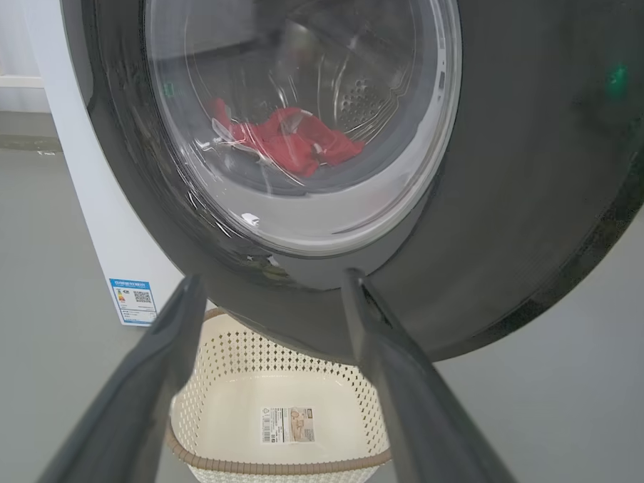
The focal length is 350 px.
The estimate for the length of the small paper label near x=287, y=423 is 7 centimeters.
